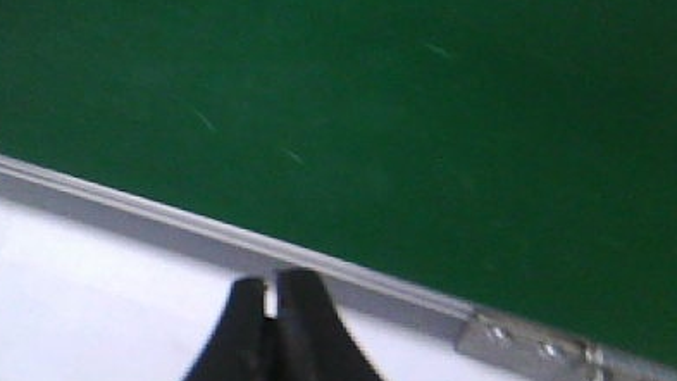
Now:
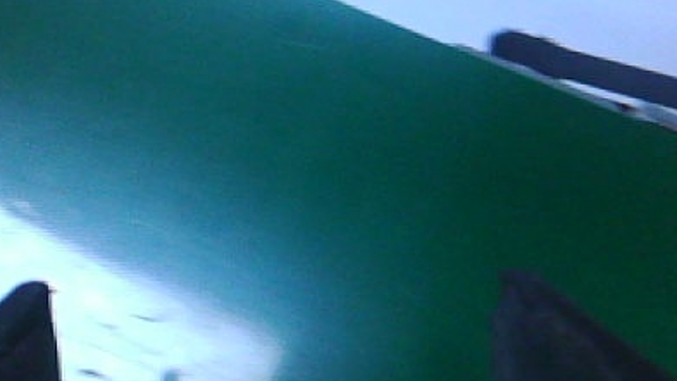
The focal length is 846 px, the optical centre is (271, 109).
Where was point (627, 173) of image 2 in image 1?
out of view
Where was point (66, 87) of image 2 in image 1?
out of view
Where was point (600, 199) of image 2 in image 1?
out of view
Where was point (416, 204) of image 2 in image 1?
[506, 3]
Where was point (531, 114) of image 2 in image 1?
out of view
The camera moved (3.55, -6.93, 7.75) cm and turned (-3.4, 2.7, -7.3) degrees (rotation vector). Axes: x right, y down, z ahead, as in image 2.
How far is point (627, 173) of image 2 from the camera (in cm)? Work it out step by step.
In image 1: out of view, so can't triangulate
Depth by eye ≈ 22.3 cm
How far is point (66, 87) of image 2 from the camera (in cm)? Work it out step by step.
In image 1: out of view, so can't triangulate
Depth by eye ≈ 23.0 cm
